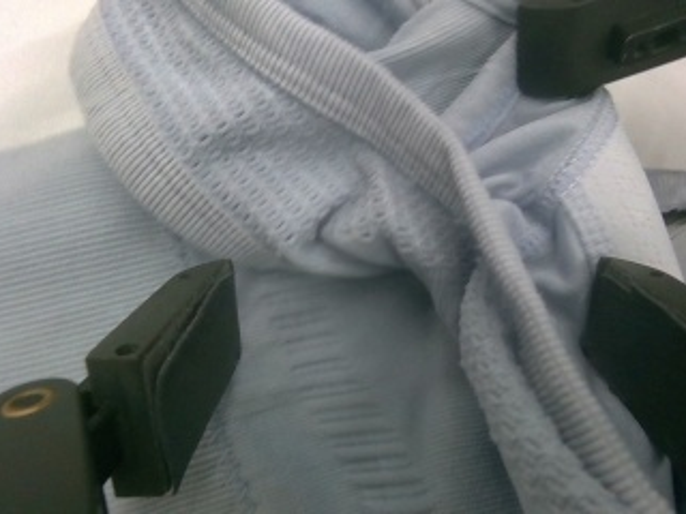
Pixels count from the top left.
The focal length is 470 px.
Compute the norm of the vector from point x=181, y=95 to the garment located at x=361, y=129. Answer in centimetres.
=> 3.8 centimetres.
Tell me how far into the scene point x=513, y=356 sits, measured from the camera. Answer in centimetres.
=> 8.7 centimetres.
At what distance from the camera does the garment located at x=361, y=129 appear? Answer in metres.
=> 0.097 metres.
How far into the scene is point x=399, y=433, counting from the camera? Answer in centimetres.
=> 10.3 centimetres.
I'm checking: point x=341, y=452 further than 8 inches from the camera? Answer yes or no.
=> No.
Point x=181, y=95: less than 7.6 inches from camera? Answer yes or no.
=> Yes.
